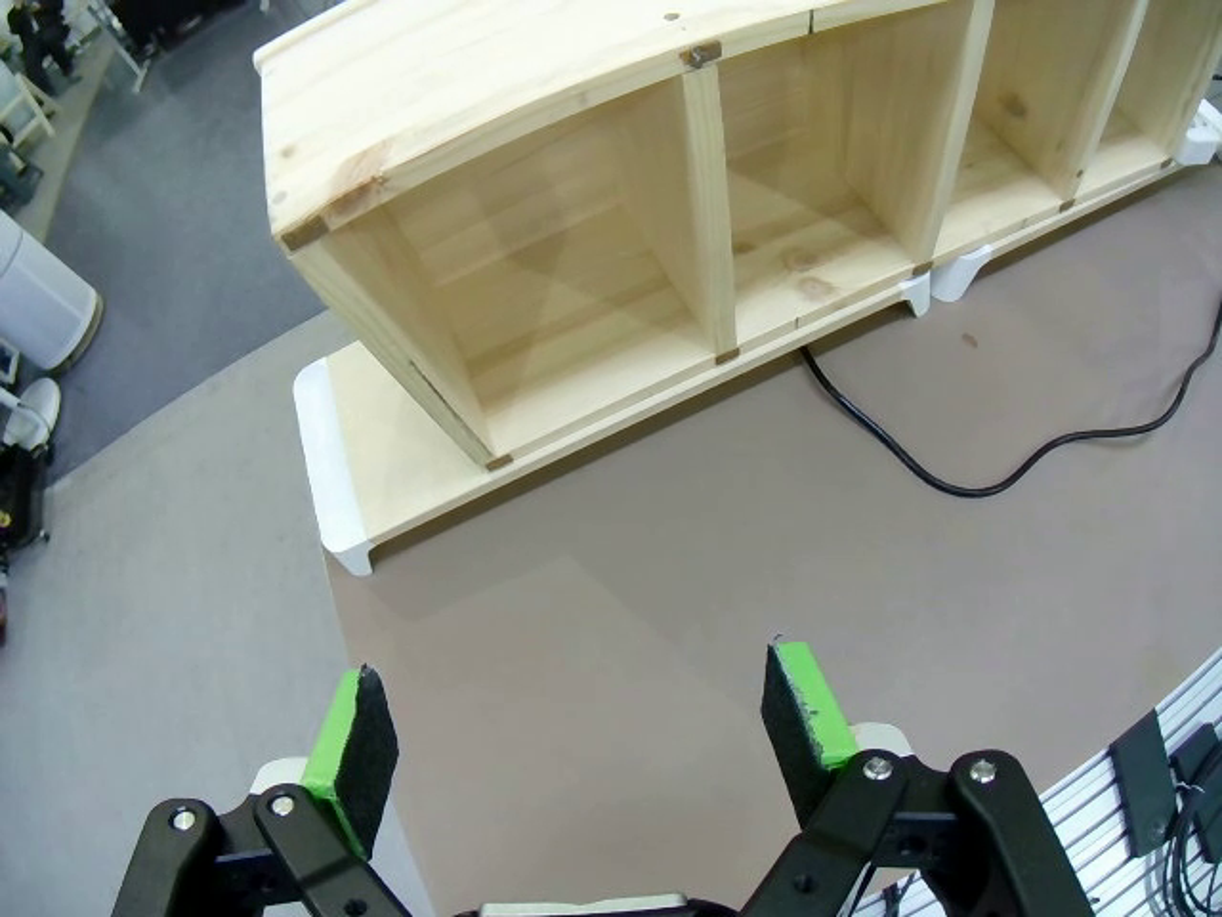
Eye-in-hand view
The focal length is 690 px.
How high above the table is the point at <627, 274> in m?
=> 0.07m
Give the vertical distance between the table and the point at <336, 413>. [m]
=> 0.05m
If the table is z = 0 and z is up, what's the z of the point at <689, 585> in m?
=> 0.00m
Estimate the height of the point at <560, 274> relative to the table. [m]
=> 0.07m
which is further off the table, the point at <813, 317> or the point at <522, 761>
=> the point at <813, 317>
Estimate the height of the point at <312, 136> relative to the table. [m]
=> 0.34m
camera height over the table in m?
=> 0.52m
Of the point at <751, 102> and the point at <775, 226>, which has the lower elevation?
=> the point at <775, 226>
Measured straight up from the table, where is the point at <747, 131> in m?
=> 0.10m
